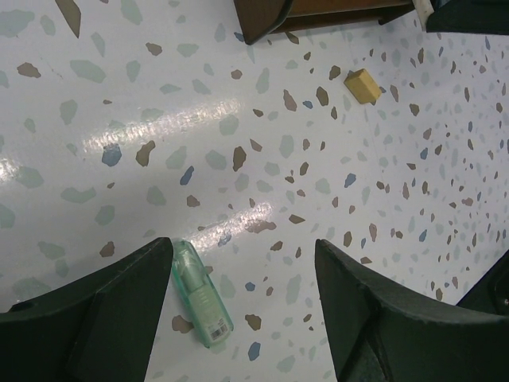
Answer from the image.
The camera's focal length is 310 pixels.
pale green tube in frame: yep
